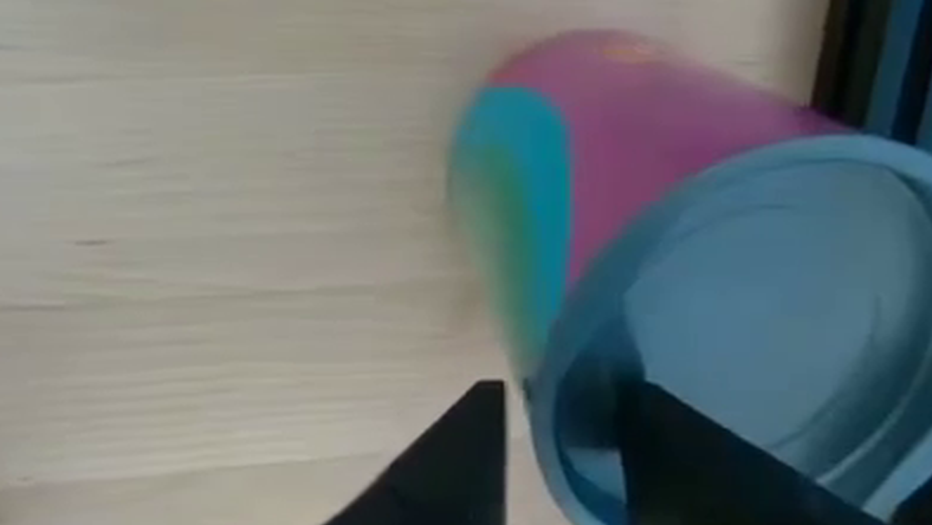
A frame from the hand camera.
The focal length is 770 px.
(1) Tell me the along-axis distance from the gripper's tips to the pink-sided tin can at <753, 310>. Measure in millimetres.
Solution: 8 mm
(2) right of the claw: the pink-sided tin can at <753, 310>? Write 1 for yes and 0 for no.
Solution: 1
